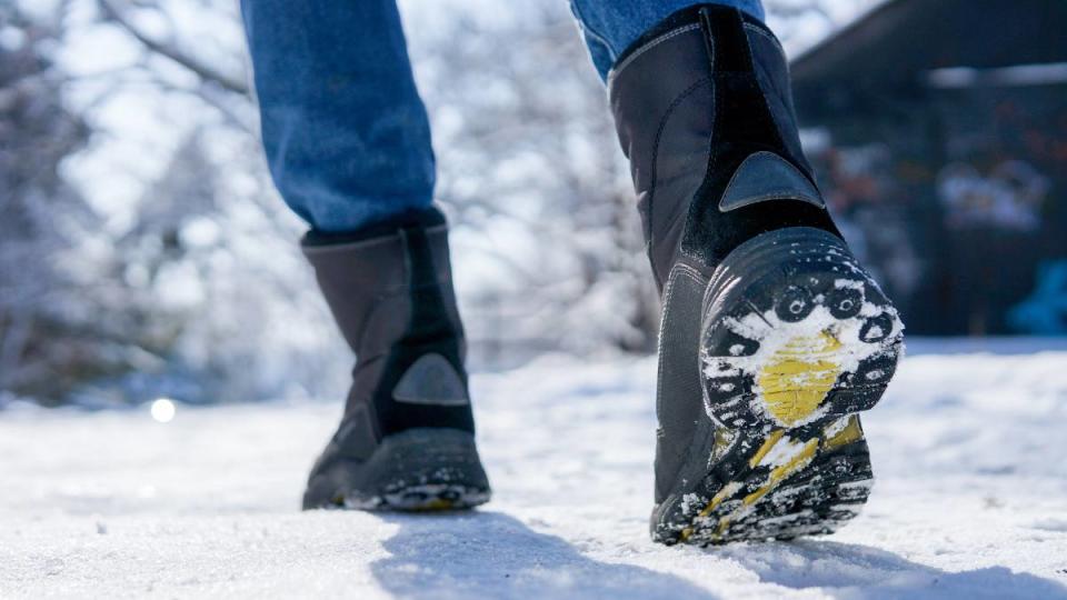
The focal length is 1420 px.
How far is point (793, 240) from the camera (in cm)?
74.7
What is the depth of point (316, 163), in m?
1.02
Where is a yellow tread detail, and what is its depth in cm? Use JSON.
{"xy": [800, 377], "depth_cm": 73.0}
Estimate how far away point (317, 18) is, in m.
1.01
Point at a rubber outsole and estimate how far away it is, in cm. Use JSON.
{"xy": [783, 392], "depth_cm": 73.6}
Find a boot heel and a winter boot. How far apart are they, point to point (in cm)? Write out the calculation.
Boot heel: at (794, 332), depth ≈ 72.2 cm
Winter boot: at (747, 290), depth ≈ 72.4 cm
Difference across the image ≈ 3.2 cm
Depth difference = 72.4 − 72.2 = 0.2 cm
Distance = √(difference across the image² + depth difference²) = √(3.2² + 0.2²) = 3.2 cm
